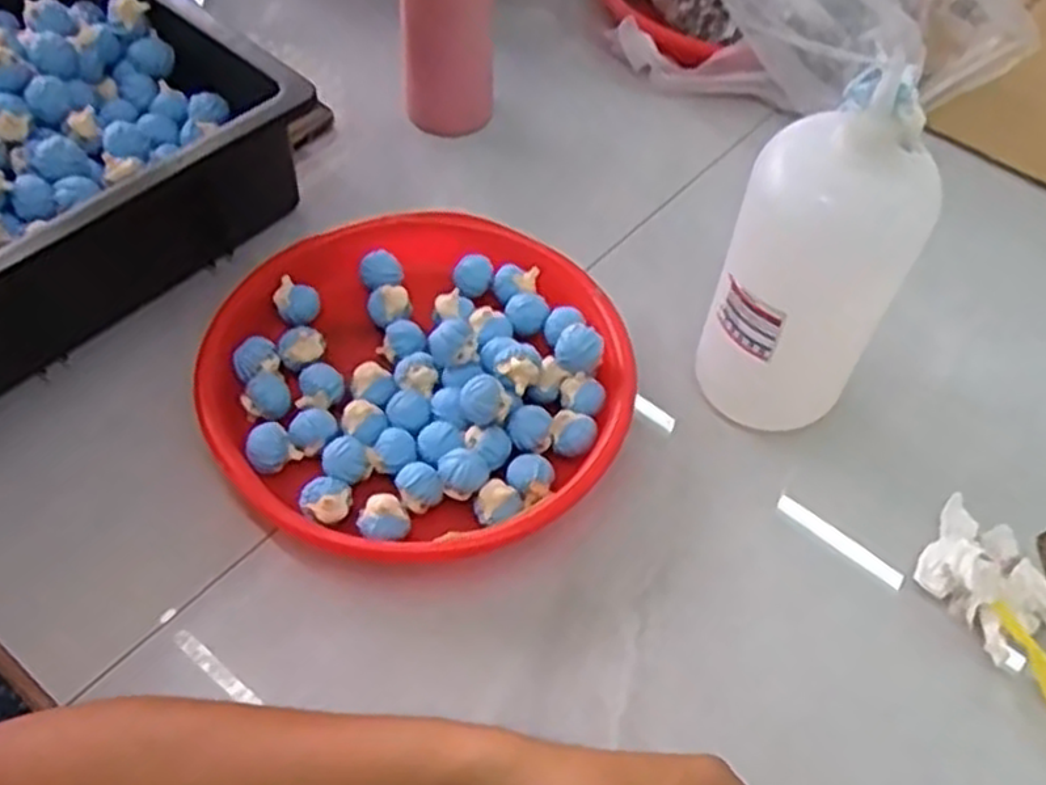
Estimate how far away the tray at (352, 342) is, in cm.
53.8
